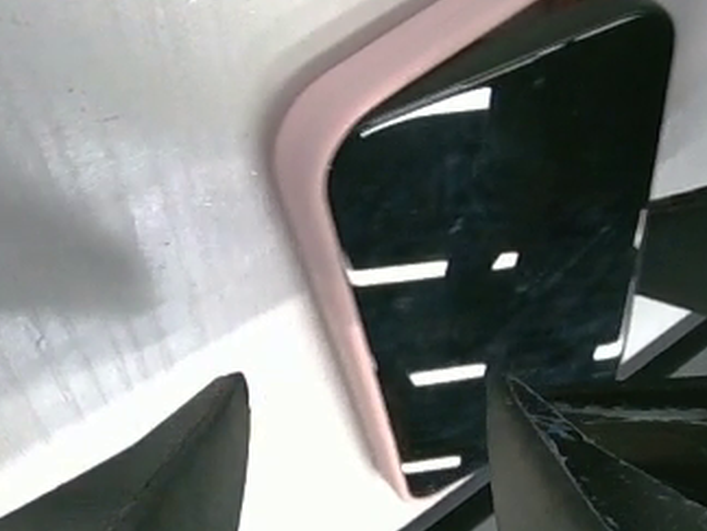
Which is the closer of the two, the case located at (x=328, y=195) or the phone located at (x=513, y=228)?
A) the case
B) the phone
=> A)
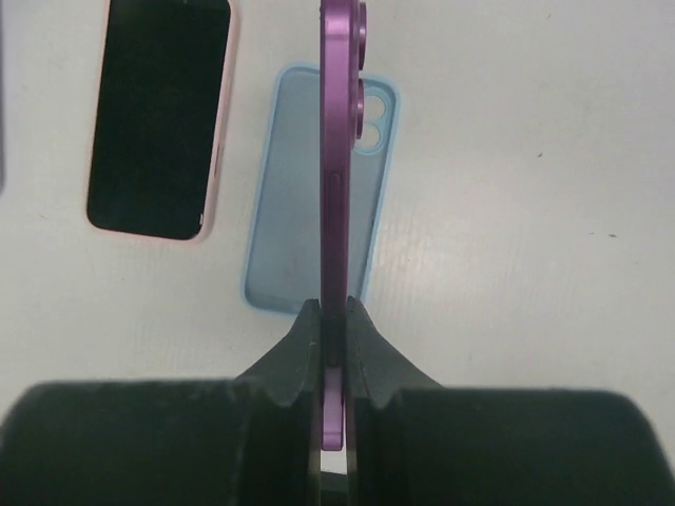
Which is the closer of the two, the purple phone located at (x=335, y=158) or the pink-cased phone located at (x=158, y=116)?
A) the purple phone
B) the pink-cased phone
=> A)
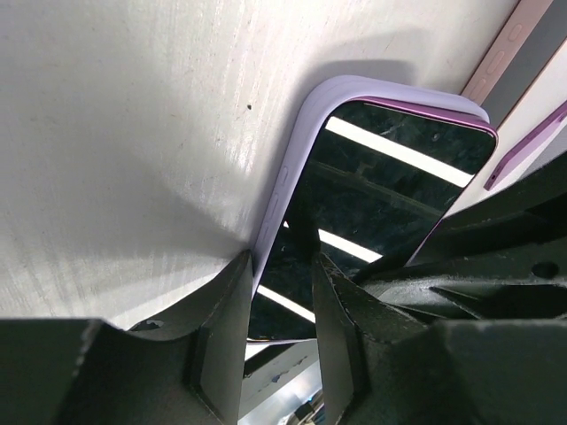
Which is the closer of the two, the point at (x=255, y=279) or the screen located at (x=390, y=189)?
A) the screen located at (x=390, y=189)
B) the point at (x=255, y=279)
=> A)
